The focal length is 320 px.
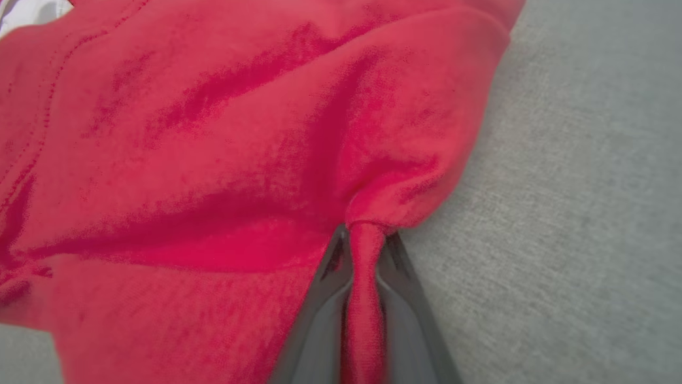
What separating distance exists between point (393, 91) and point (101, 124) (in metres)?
0.105

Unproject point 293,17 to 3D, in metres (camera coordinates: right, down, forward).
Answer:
(-0.015, -0.055, 0.105)

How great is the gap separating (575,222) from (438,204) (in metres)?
0.036

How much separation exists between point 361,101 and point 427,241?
44 millimetres

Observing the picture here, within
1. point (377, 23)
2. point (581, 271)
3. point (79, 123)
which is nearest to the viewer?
point (581, 271)

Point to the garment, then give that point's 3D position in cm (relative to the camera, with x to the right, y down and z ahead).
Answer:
(204,137), at (-4.3, -1.7, 10.6)

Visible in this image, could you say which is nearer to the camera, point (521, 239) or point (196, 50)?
point (521, 239)

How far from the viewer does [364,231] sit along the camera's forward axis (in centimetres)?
8.5

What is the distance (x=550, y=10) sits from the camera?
0.127 metres

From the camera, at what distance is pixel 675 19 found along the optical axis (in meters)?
0.106

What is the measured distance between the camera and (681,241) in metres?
0.070

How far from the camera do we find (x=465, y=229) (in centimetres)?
9.0

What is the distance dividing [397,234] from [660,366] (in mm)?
64

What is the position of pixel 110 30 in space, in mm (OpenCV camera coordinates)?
(-87, -61, 127)

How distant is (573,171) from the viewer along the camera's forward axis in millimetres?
88

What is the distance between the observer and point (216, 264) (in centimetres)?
10.5

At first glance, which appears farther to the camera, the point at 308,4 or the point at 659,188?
the point at 308,4

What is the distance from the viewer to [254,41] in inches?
4.21
